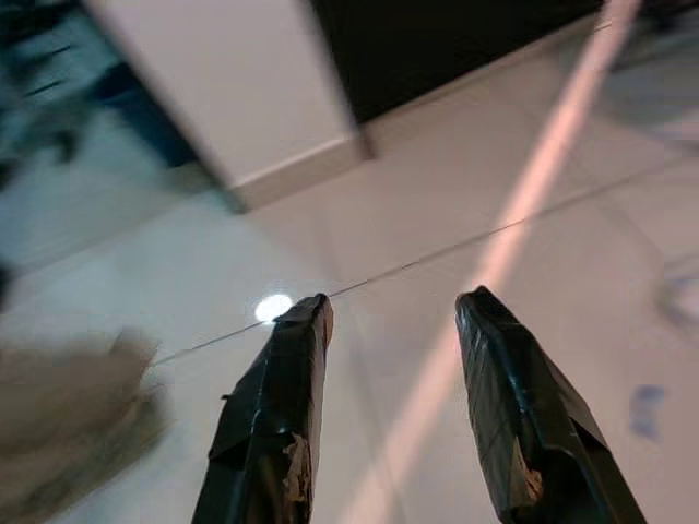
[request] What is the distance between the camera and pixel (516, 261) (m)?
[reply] 0.834 m
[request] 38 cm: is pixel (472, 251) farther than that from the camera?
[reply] yes
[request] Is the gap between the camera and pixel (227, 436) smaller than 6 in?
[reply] yes
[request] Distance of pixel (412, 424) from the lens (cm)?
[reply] 73.4 cm
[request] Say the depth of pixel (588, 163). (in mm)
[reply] 910 mm
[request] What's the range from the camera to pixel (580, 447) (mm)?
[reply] 62 mm
